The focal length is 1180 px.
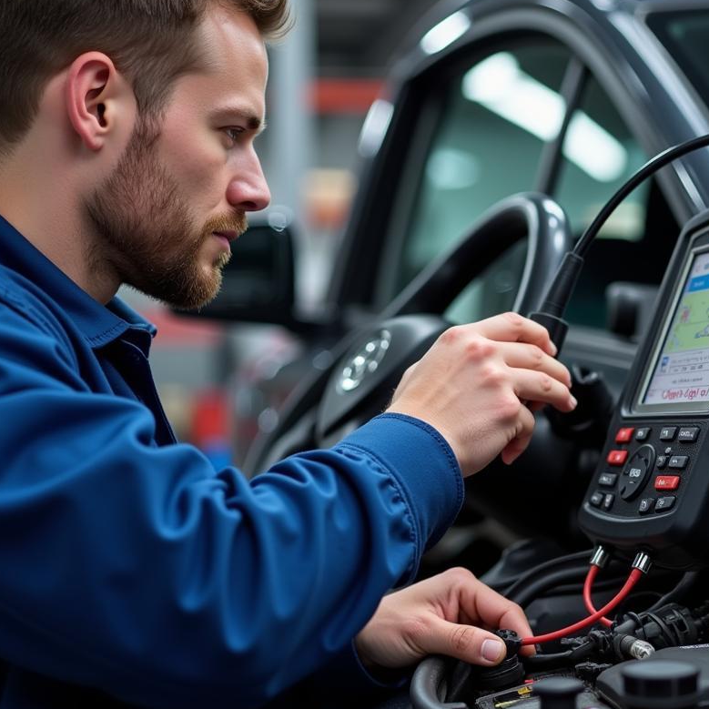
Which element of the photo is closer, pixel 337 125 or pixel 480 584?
pixel 480 584

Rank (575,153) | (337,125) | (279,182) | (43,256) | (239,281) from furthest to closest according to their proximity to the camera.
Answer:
(337,125), (279,182), (239,281), (575,153), (43,256)

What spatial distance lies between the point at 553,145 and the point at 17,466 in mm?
1351

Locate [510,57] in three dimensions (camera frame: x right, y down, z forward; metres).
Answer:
(0.29, -0.55, 2.19)

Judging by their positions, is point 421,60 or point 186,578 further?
point 421,60

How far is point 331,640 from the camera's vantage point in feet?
2.84

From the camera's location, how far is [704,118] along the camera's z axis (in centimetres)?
143

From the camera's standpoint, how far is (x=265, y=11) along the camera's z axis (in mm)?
1175

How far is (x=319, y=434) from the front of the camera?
1463 mm

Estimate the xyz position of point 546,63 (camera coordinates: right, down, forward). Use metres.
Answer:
(0.32, -0.49, 1.99)

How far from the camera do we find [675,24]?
1.67 m

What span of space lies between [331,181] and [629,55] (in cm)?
1190

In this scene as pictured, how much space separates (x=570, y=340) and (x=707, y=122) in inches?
14.1

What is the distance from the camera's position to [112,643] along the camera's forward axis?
31.4 inches

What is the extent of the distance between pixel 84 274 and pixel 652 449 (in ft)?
1.80

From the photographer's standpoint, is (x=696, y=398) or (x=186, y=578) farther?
(x=696, y=398)

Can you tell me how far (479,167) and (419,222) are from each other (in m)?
0.21

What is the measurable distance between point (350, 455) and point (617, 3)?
103 centimetres

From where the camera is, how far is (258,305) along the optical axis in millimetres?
2397

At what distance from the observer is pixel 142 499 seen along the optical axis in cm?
80

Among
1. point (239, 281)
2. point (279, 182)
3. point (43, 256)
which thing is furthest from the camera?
point (279, 182)

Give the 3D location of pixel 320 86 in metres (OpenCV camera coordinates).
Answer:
(-0.34, -2.69, 11.91)

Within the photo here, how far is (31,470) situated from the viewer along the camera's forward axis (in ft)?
2.65
